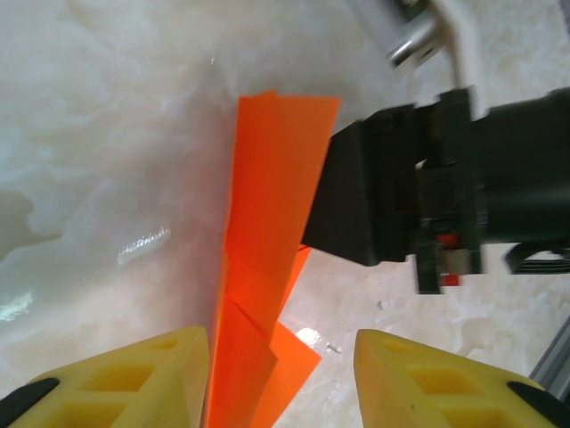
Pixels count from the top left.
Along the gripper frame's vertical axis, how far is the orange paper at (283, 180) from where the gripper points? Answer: Up 25 mm.
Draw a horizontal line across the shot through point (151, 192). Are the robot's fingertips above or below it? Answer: Below.
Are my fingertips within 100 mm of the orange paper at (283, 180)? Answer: Yes.
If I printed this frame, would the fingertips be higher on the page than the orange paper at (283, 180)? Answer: No.
